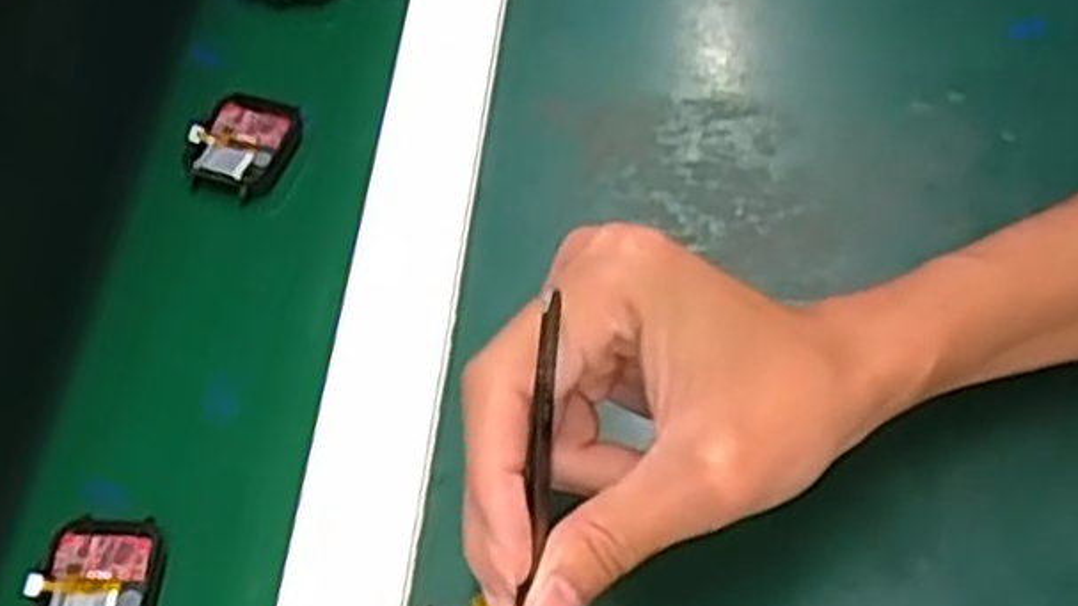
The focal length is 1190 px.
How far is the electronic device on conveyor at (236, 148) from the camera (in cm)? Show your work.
Opposite edges: (184, 144), (299, 144)
True size ≈ 4.6 cm
Apparent size = 299 - 184 = 115 px
Depth = focal length · true size / apparent size = 1190 · 4.6 / 115 = 47.6 cm
